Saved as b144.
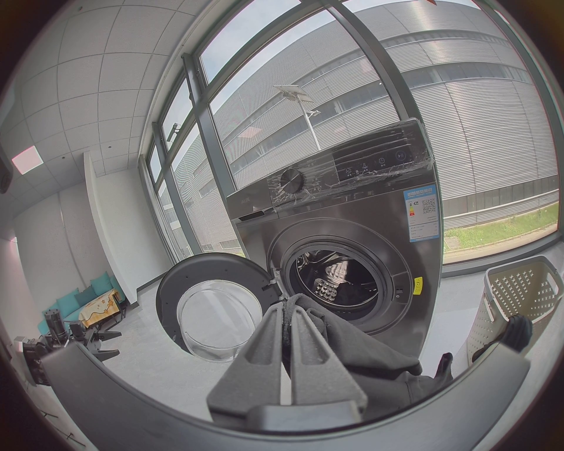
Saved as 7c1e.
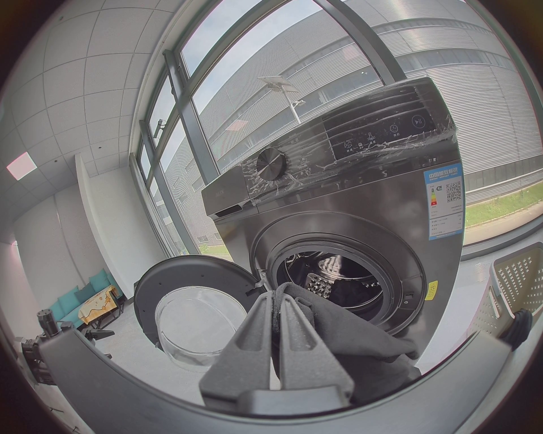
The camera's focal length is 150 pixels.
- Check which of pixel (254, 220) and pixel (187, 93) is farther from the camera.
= pixel (187, 93)
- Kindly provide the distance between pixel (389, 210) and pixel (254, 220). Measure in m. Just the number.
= 0.271
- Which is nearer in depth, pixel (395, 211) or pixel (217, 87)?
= pixel (395, 211)
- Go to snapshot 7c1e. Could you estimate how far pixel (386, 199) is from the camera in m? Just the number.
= 0.181
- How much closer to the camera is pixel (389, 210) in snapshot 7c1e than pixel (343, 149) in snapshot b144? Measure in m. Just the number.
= 0.095
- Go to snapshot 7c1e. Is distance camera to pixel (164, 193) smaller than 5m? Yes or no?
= yes
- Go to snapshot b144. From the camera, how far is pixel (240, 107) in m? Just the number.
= 1.118
